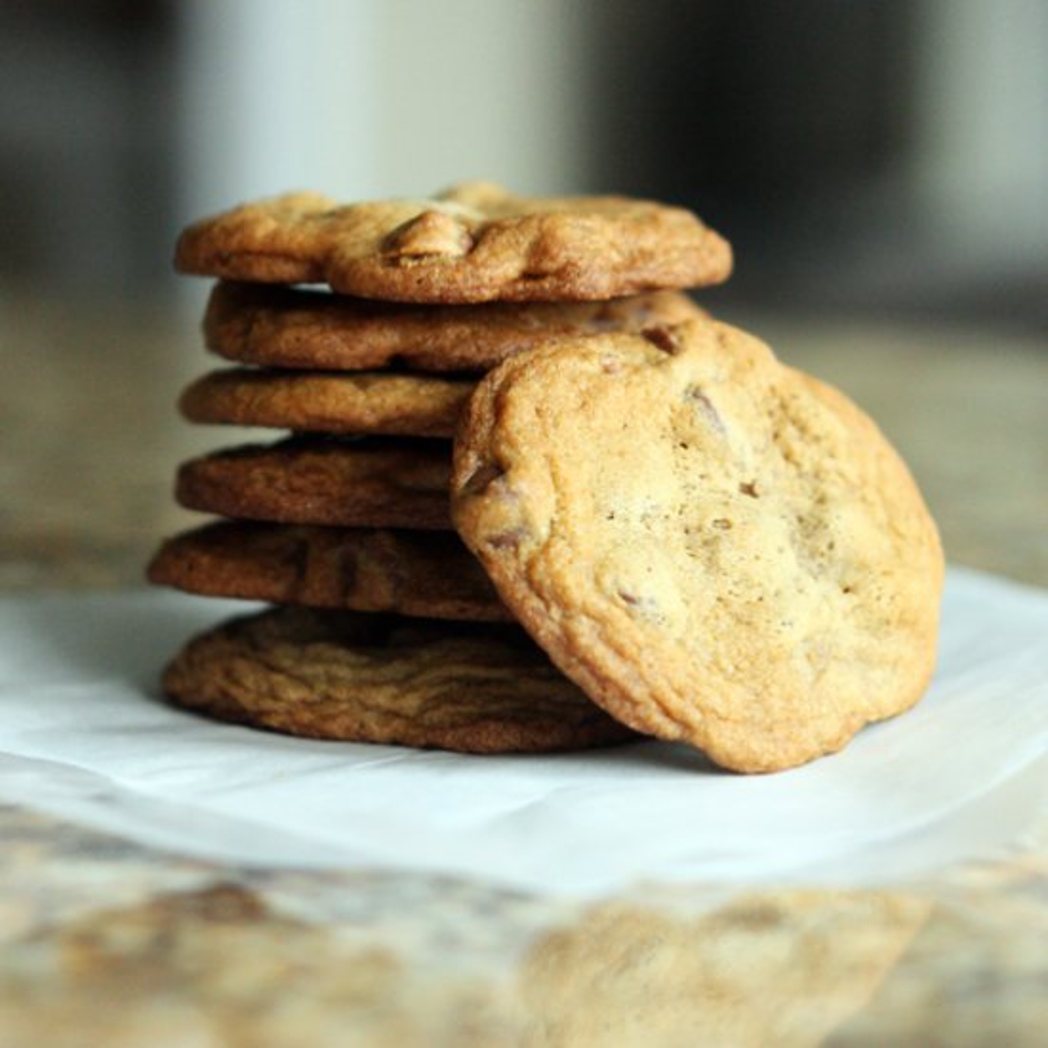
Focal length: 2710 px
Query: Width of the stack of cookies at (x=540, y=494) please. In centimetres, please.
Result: 11.9 cm
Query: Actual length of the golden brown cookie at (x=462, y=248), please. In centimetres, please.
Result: 8.4 cm
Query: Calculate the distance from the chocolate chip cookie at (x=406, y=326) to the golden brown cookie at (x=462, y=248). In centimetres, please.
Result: 1.5 cm
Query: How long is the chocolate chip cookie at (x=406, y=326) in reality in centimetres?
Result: 7.6 cm
